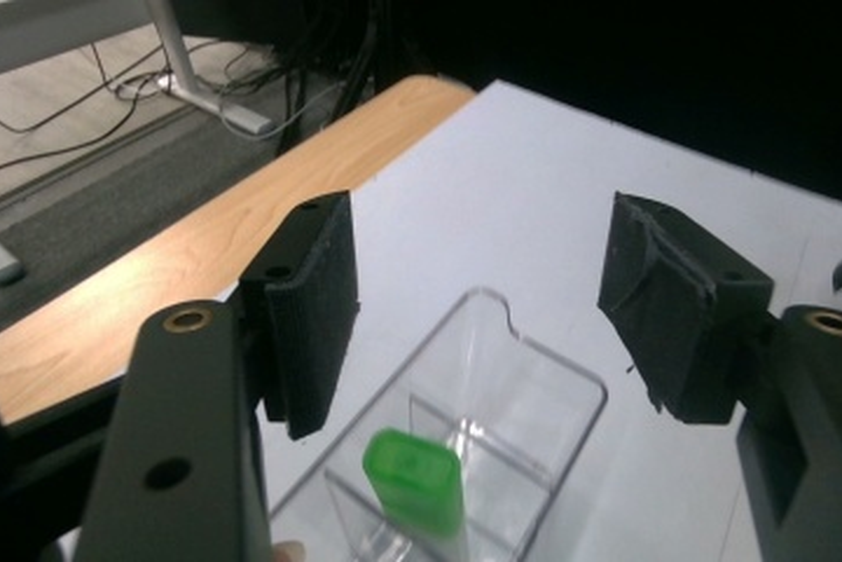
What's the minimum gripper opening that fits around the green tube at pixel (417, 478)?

0.030 meters.

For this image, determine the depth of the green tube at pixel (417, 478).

0.129 meters.

